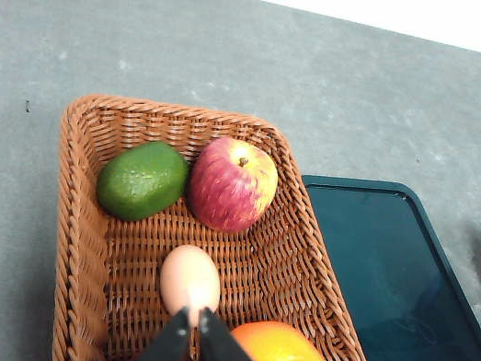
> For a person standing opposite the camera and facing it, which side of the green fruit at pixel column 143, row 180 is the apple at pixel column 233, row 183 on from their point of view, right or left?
Left.
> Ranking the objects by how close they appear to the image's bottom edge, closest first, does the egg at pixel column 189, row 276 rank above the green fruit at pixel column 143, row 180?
Yes.
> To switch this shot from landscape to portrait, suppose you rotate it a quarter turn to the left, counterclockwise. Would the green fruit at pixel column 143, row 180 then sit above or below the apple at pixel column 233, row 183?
Below.
